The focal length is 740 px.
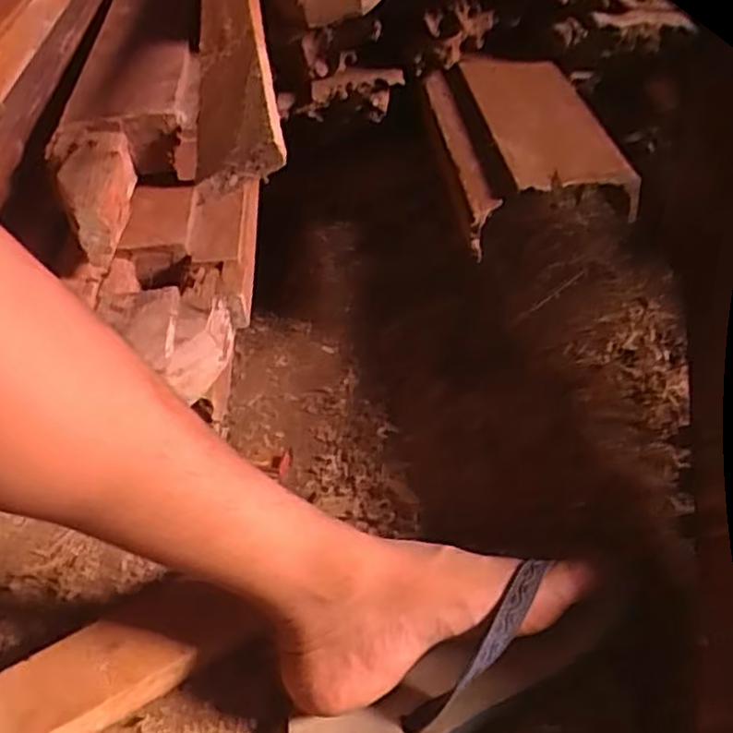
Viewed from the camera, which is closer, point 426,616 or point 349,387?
point 426,616

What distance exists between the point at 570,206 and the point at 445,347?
311 millimetres

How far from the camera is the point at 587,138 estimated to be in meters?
0.60

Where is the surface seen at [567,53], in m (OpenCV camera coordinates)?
(0.201, -0.313, 0.735)

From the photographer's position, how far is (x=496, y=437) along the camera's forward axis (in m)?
0.65

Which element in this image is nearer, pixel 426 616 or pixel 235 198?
pixel 426 616

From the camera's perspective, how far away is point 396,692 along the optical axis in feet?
1.55

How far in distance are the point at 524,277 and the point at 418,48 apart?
266 millimetres

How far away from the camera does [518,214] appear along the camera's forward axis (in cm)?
92.0

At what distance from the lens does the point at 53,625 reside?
0.54 m

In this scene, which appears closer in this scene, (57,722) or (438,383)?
(57,722)

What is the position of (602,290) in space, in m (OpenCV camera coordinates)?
(0.256, -0.083, 0.797)

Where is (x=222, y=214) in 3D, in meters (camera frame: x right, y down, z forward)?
(-0.113, -0.120, 0.581)

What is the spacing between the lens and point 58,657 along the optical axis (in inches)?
18.95

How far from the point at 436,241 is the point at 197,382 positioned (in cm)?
47.3

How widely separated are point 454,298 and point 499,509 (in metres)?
0.28

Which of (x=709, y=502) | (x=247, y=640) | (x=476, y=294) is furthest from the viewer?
(x=476, y=294)

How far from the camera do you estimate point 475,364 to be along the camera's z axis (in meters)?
0.72

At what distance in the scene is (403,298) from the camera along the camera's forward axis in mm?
798

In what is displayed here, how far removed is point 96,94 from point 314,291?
30.1 cm

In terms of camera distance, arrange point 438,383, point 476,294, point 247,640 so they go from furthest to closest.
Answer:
1. point 476,294
2. point 438,383
3. point 247,640

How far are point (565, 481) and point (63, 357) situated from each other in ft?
1.37

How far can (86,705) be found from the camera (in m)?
0.46
